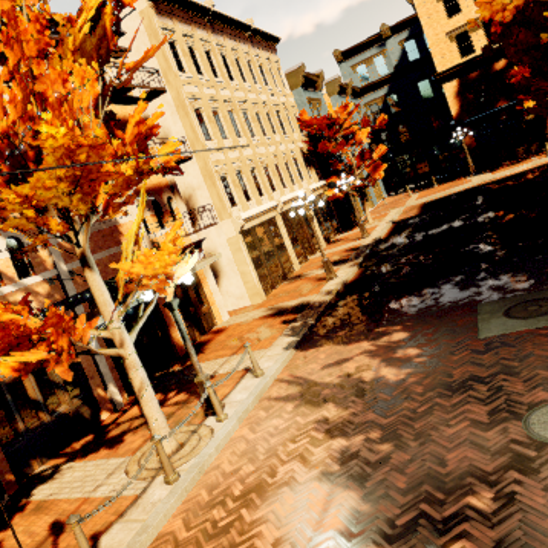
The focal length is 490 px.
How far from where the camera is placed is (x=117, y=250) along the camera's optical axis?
1493cm

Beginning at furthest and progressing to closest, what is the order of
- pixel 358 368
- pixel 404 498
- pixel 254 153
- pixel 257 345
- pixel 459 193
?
pixel 459 193, pixel 254 153, pixel 257 345, pixel 358 368, pixel 404 498

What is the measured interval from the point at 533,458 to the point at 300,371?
5.93 m

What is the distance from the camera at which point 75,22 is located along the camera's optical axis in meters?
8.77

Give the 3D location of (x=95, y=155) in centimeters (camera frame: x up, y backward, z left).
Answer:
(177, -697, 267)

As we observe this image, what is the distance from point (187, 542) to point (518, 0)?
8.44 m

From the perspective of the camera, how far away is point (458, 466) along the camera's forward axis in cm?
657

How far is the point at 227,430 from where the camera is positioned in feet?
31.1

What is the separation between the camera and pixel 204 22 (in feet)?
75.6

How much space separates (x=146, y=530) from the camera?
709 cm

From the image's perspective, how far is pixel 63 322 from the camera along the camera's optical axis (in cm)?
720

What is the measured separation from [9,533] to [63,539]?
1.62 meters

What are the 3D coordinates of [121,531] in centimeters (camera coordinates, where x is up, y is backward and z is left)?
(-391, -727, 234)

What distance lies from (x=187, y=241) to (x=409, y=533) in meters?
14.6

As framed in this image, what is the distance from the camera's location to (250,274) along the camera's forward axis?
2035 centimetres

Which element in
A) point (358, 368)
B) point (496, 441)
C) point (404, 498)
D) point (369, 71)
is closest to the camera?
point (404, 498)

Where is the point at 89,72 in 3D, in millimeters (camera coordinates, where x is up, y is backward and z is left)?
(3481, -8061, 3204)

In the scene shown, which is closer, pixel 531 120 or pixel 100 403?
pixel 100 403

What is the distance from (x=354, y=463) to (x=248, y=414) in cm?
340

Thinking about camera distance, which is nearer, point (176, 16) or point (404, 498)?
point (404, 498)

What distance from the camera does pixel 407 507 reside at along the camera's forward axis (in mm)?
6121

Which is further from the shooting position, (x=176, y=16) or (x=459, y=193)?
(x=459, y=193)

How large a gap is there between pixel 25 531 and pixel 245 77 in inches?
941
